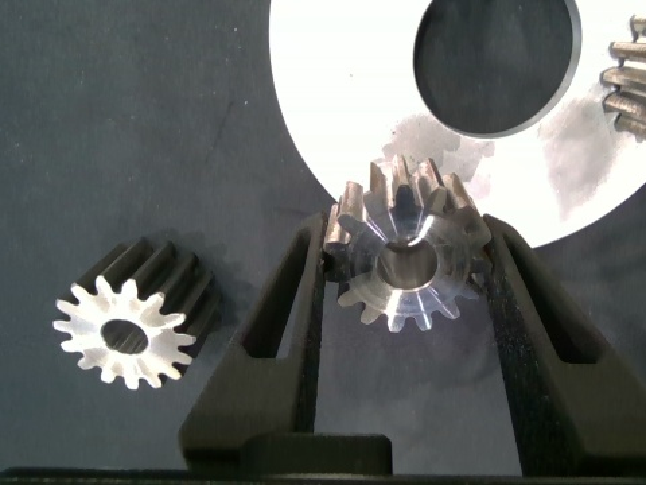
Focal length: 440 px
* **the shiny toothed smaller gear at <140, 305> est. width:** 4.5 centimetres.
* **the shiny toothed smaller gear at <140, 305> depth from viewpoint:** 14.7 centimetres.
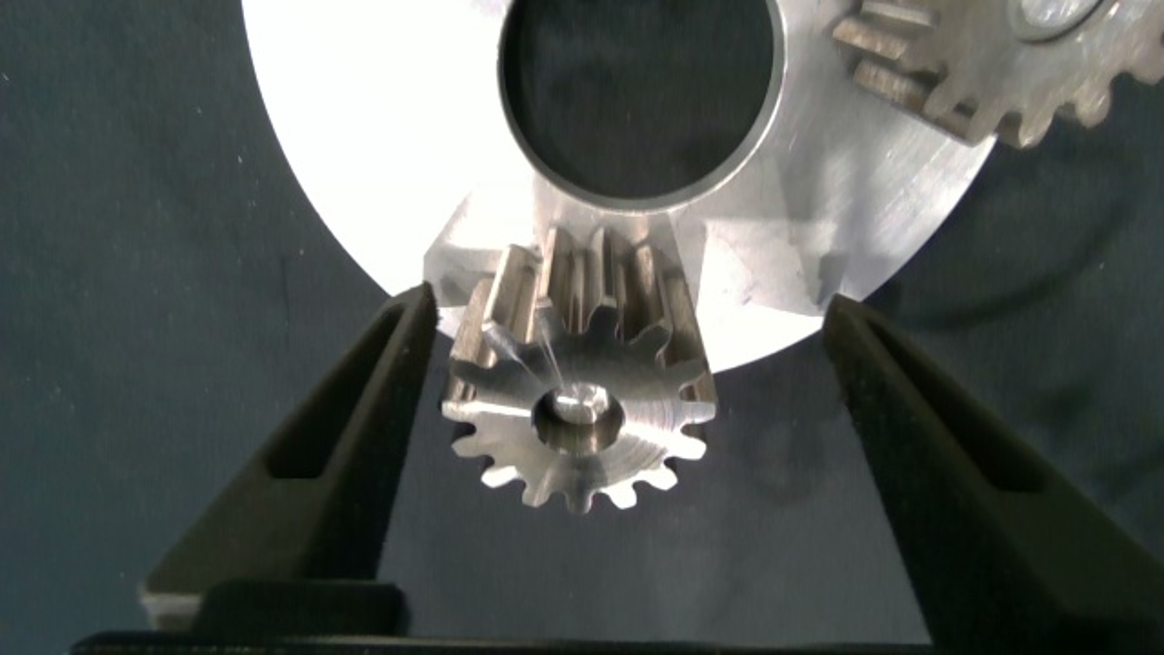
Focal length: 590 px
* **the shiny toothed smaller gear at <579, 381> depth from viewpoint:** 10.7 centimetres.
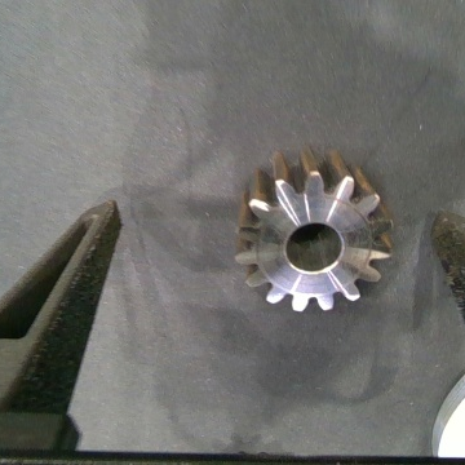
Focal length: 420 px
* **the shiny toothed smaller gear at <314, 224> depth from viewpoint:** 12.2 centimetres.
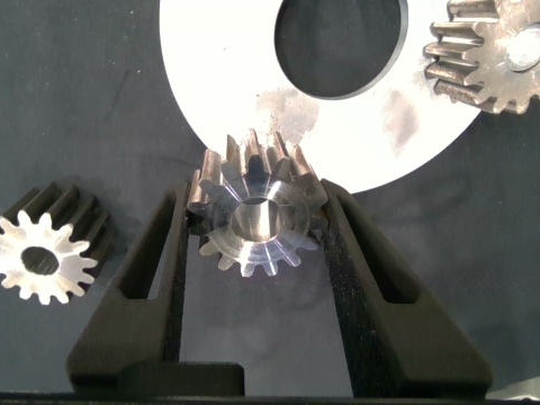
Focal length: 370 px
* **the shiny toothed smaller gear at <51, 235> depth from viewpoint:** 15.3 centimetres.
